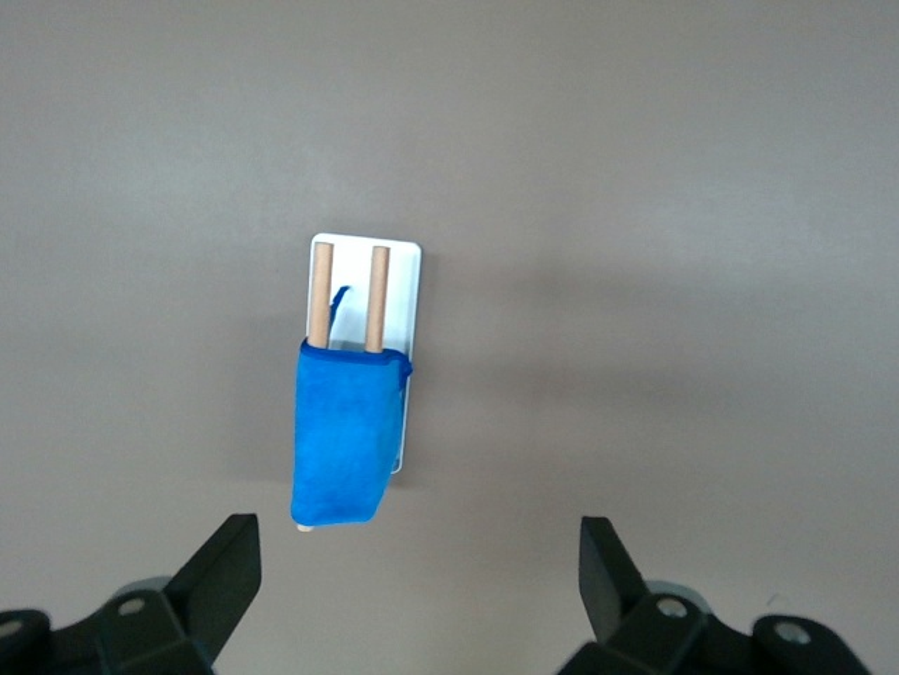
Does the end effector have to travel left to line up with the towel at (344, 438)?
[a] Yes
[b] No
[a]
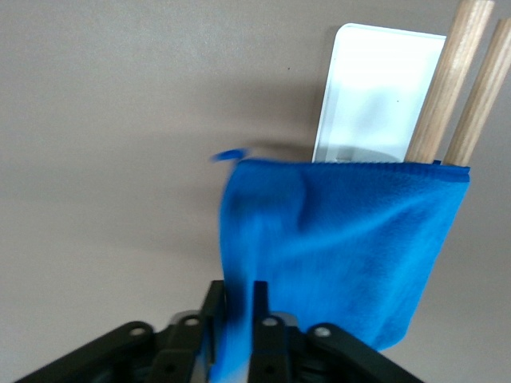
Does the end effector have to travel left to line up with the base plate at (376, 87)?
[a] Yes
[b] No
[b]
